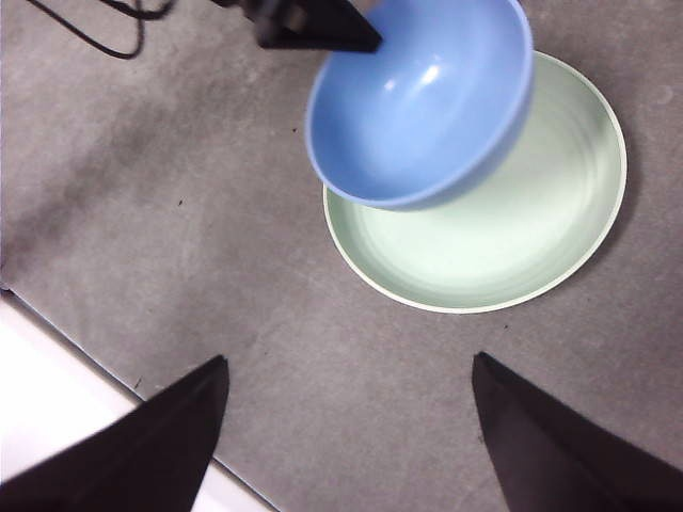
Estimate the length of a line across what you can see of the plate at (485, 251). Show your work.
Actual size ≈ 19.0 cm
Opposite edges: (368, 282), (618, 122)
Size in pixels = √((618 − 368)² + (282 − 122)²) = 297 px
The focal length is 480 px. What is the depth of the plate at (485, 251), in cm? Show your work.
Distance from the camera = focal length × actual size / size in pixels = 480 × 19.0 / 297 = 30.7 cm
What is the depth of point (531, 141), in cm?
34.3
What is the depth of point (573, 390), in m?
0.291
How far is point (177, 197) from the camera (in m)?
0.442
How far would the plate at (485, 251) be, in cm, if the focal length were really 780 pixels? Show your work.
Distance from the camera = focal length × actual size / size in pixels = 780 × 19.0 / 297 = 49.9 cm
